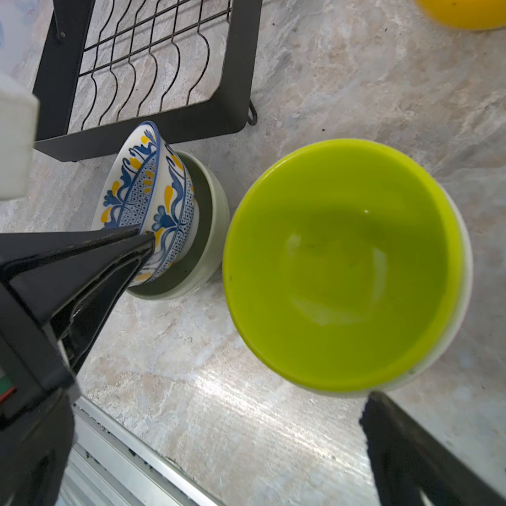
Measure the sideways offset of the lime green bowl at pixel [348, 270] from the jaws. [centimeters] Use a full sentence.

The sideways correction needed to align the end effector with the lime green bowl at pixel [348, 270] is 7.6 cm to the right.

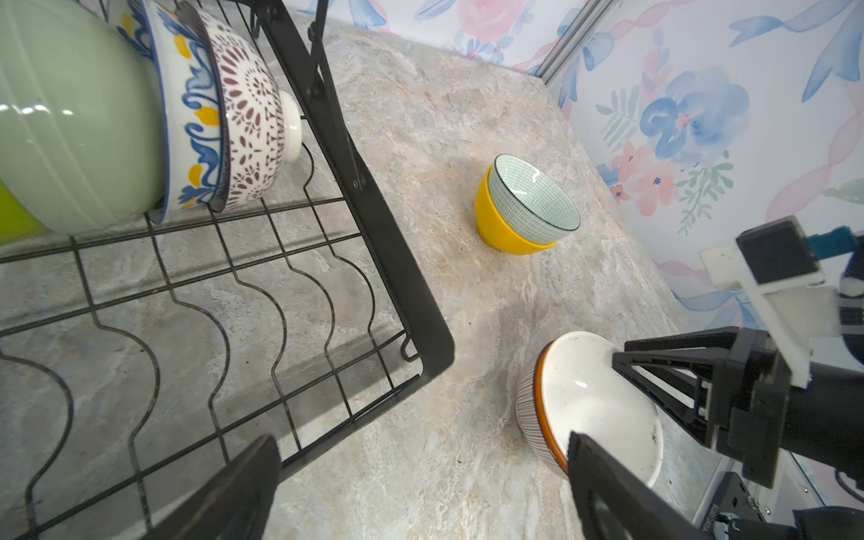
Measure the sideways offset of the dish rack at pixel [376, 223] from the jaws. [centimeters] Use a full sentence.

The sideways correction needed to align the end effector with the dish rack at pixel [376, 223] is 3.9 cm to the left.

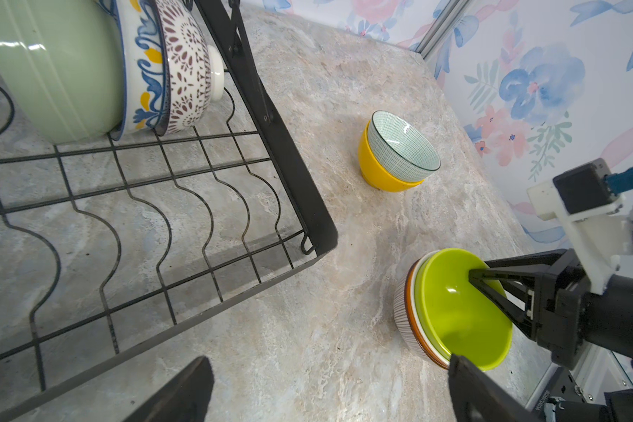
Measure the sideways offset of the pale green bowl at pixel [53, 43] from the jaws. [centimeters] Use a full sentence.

The sideways correction needed to align the end effector with the pale green bowl at pixel [53, 43] is 16.2 cm to the left.

